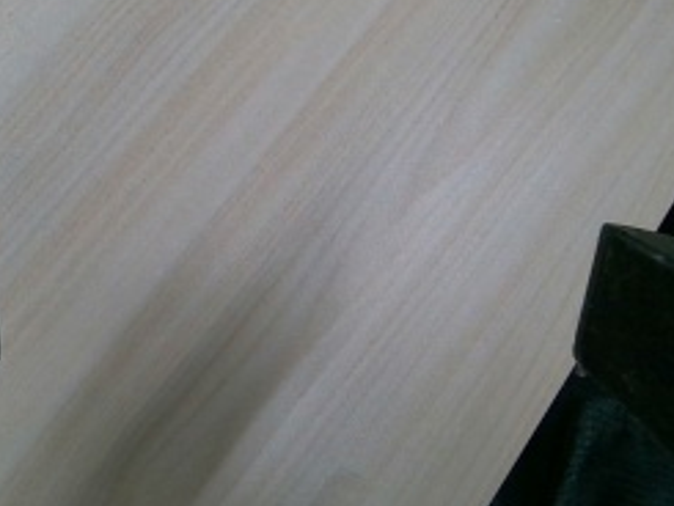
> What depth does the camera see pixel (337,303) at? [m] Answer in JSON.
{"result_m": 0.161}
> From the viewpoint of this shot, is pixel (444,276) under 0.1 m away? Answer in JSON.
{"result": false}
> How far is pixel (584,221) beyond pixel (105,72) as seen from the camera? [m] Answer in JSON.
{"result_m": 0.044}
